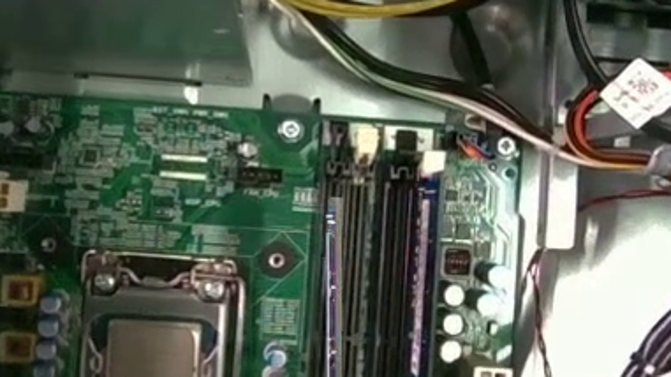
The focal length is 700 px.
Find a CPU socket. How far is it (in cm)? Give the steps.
Position in the image: (164, 316)
Opposite edges: (84, 362), (239, 369)
Apparent size = sqrt((239 - 84)**2 + (369 - 362)**2) = 155 px
Physical size ~ 5.0 cm
Depth = focal length * physical size / apparent size = 700 * 5.0 / 155 = 22.6 cm
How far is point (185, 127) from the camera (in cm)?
23.3
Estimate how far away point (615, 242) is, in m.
0.250
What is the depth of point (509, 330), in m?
0.229
